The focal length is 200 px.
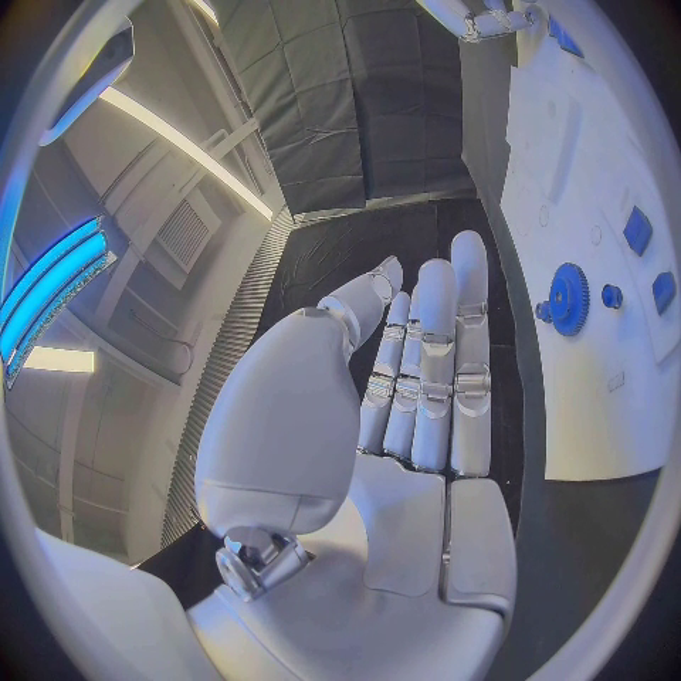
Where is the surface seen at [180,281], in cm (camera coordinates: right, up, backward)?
(-148.1, 44.1, -136.6)

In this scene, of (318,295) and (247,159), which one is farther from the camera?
(247,159)

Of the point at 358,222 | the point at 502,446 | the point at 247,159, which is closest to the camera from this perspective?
the point at 502,446

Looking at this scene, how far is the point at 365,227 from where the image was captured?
110.5 centimetres

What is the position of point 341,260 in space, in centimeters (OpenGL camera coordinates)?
(-1.2, 37.0, -105.7)

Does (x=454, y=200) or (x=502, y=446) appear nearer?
(x=502, y=446)

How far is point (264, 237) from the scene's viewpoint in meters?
1.54

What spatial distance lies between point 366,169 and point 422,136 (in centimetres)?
36.9

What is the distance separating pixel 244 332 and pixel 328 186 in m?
0.94

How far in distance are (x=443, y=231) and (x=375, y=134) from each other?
58.5 centimetres

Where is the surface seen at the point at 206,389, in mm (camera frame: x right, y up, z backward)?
(-927, -257, -1104)

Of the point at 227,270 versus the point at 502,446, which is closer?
the point at 502,446

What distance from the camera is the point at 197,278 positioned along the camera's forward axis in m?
1.49

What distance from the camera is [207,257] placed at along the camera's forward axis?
5.144ft

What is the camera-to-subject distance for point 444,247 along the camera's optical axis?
856mm

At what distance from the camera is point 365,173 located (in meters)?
1.03

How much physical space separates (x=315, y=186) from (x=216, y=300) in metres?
1.12

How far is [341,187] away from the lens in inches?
43.90

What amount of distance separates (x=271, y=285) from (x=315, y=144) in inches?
30.31

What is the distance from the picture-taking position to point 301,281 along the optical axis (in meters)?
1.10

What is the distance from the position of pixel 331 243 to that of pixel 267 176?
192.8 centimetres

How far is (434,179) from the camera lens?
93.5cm

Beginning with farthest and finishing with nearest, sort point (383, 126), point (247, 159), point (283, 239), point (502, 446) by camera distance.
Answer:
point (247, 159) → point (283, 239) → point (383, 126) → point (502, 446)
